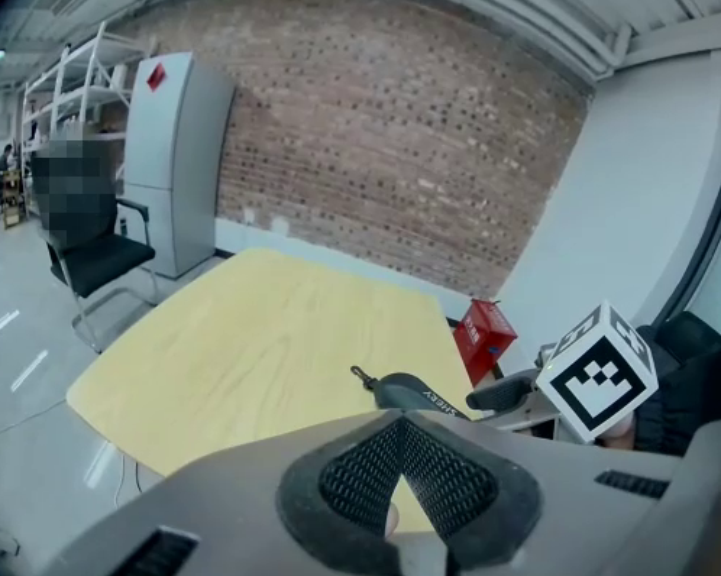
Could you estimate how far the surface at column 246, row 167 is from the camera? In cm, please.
About 155.1 centimetres.
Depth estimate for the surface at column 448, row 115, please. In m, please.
That's 1.208 metres.
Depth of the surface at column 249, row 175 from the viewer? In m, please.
1.582 metres, roughly.
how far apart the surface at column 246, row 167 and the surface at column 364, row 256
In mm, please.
1173 millimetres or so.
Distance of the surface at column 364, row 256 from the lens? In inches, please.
I'd estimate 69.9 inches.
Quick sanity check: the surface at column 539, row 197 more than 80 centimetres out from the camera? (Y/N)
Y.
